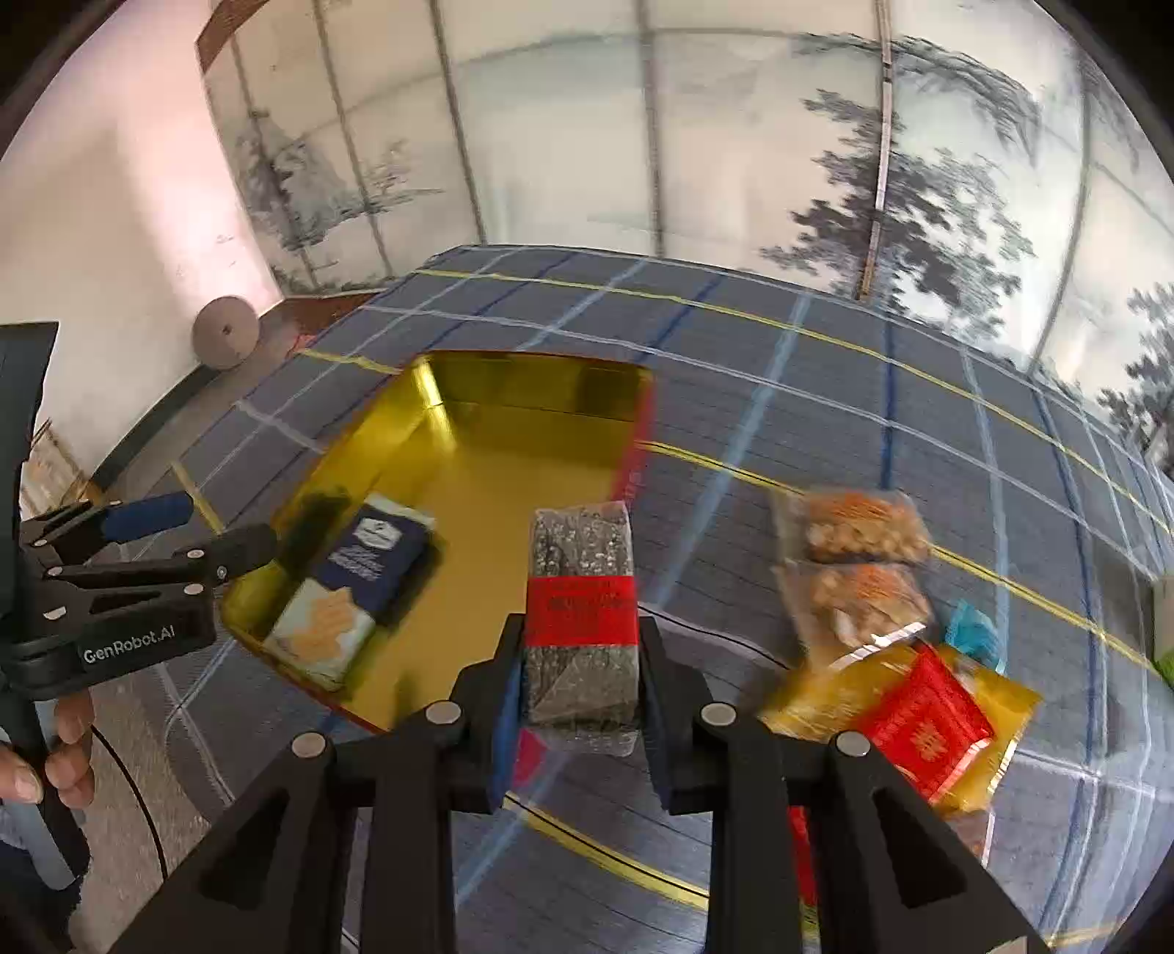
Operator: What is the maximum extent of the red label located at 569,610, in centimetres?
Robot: Approximately 2.7cm
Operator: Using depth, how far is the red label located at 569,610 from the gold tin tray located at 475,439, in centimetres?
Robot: Approximately 22.4cm
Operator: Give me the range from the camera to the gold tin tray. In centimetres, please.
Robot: Approximately 30.8cm
